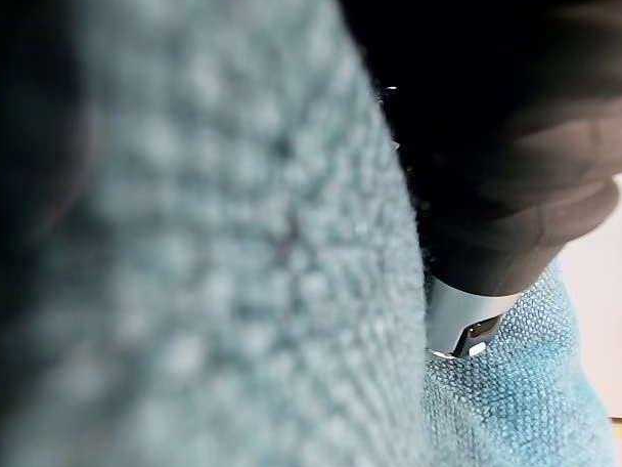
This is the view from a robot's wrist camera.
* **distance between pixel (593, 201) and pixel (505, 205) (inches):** 0.7
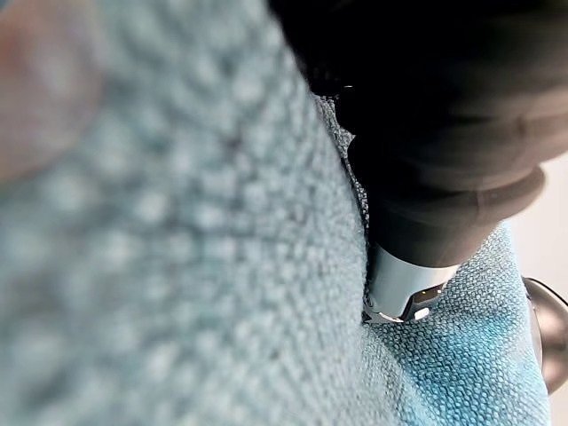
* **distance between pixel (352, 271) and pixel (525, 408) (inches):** 3.2
